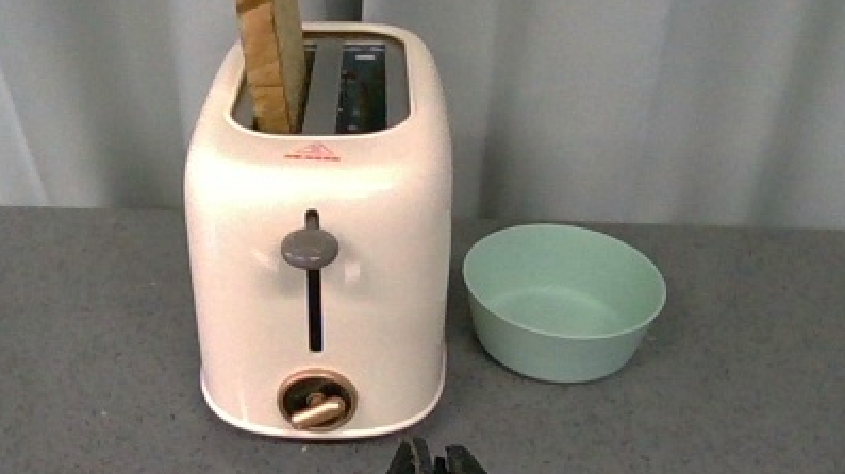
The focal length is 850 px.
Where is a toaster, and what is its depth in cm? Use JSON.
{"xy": [320, 224], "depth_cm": 36.7}
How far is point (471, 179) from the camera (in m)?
0.669
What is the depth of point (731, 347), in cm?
53.2
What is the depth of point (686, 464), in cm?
44.7
